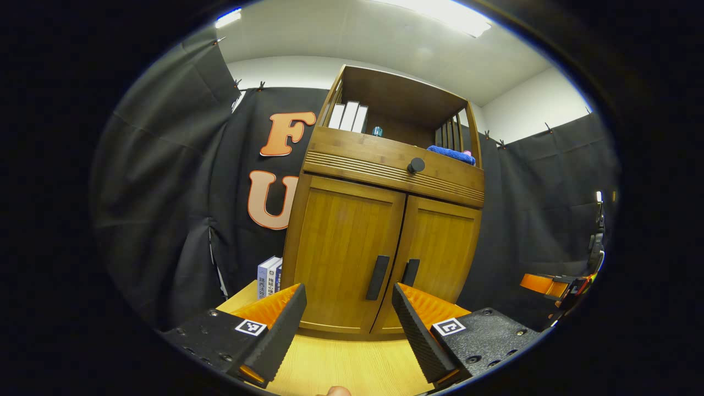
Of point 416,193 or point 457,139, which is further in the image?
point 457,139

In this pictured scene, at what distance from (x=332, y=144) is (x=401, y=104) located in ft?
1.913

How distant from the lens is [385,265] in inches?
15.64

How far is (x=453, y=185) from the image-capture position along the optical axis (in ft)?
1.496

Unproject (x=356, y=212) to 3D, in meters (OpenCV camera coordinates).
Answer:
(0.015, 0.031, 0.433)

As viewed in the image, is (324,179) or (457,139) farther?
(457,139)

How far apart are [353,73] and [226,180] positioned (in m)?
0.890

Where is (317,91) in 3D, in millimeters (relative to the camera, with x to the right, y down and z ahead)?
(-215, -792, 906)

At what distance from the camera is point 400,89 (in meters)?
0.645

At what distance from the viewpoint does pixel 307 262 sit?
0.411 m

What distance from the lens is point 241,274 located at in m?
0.846

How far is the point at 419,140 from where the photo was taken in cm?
88.1

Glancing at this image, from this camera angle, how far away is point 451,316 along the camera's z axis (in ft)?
0.248

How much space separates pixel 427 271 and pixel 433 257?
0.052 meters

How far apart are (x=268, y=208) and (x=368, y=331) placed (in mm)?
766

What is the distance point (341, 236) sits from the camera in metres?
0.426

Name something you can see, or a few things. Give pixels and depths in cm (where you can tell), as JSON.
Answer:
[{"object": "shoe cabinet", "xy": [385, 220], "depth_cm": 43.9}, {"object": "light wooden table", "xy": [352, 368]}]

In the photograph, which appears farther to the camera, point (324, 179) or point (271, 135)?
point (271, 135)
